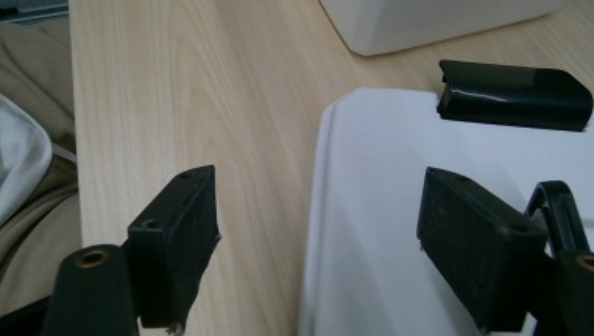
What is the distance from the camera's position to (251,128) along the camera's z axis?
0.194m

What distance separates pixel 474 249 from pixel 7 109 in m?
0.345

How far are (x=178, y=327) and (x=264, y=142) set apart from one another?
0.415ft

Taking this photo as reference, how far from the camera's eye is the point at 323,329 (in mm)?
126

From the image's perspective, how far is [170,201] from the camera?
7.7 cm

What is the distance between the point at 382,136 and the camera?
0.162 meters

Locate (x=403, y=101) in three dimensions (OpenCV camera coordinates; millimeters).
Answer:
(53, -33, 171)

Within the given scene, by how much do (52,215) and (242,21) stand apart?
207 mm

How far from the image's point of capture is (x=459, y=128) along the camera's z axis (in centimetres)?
16.5

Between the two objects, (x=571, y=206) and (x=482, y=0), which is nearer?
(x=571, y=206)

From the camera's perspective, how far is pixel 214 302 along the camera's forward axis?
0.503 ft

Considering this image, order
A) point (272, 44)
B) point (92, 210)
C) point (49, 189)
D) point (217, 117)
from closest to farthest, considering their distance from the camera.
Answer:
point (92, 210) → point (217, 117) → point (272, 44) → point (49, 189)

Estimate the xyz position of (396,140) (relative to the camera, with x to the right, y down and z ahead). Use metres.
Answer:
(0.047, -0.013, 0.161)

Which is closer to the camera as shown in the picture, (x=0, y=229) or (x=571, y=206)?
(x=571, y=206)

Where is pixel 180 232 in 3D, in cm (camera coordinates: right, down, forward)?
(-2.5, 1.4, 7.2)

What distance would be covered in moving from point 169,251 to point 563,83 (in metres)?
0.195

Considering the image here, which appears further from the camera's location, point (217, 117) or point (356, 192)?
point (217, 117)

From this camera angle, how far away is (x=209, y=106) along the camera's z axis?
199 mm

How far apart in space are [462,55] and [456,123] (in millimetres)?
83

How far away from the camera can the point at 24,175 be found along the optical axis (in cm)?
25.3

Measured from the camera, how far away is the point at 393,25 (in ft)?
0.626

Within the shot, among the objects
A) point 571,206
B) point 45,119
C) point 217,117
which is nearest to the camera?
point 571,206
